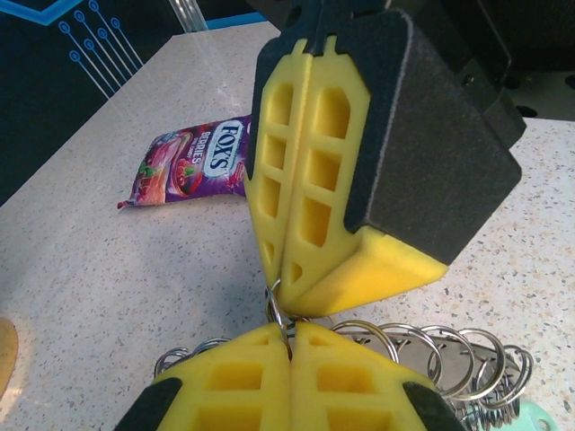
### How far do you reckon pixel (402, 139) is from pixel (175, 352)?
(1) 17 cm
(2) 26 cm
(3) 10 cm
2

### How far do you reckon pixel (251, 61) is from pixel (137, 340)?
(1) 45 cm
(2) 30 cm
1

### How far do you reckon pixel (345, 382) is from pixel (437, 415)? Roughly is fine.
2 cm

